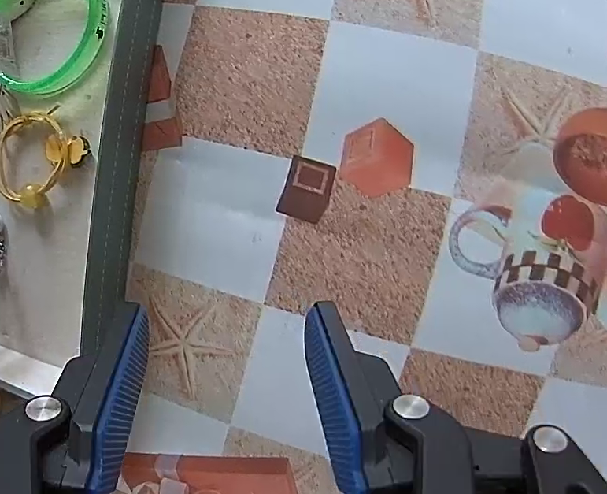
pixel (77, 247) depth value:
0.224 metres
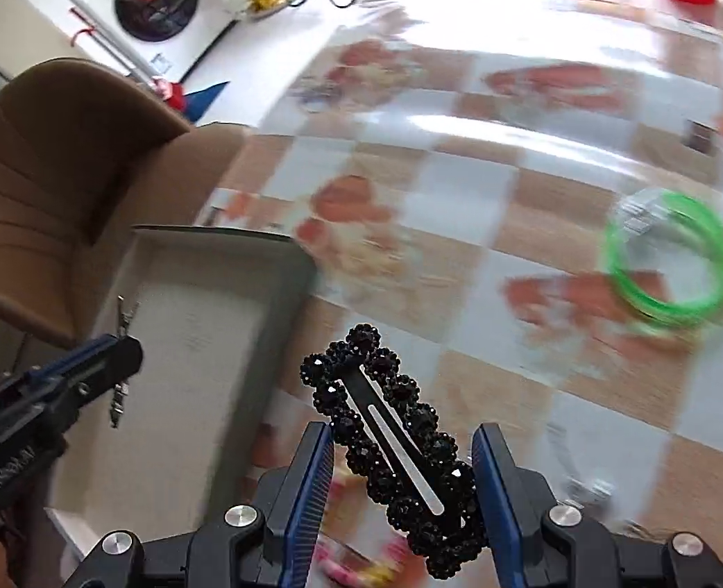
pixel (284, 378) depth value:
0.268 metres
